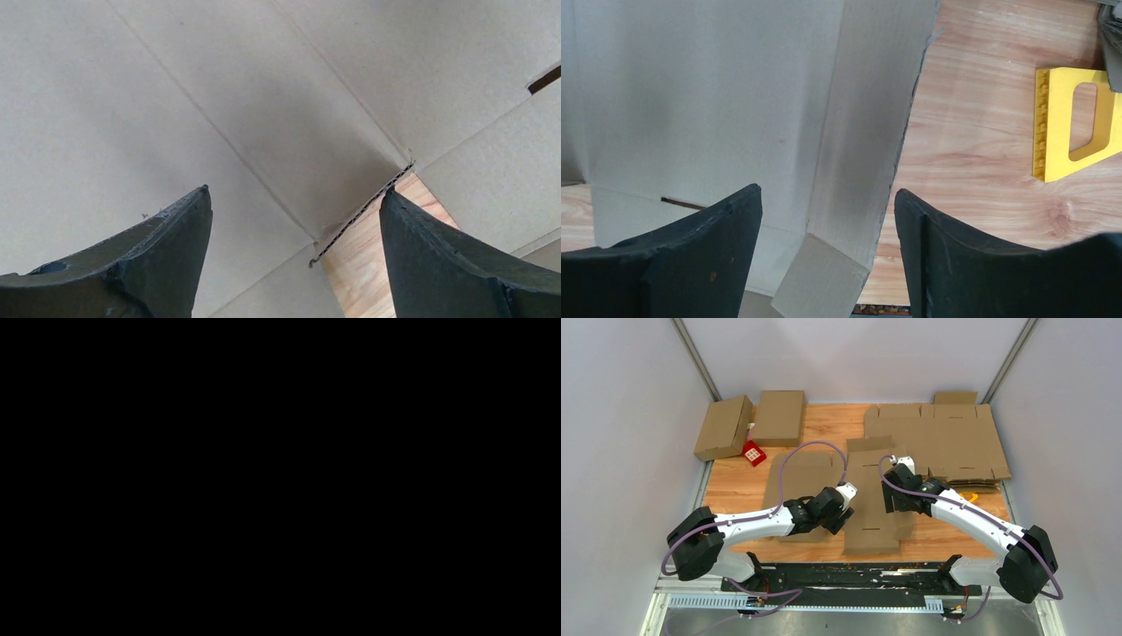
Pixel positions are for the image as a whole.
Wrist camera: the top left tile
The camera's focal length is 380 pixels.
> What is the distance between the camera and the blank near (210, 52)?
Roughly 18.6 cm from the viewpoint.
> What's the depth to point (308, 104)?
Around 18.3 cm.
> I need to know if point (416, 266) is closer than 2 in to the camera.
no
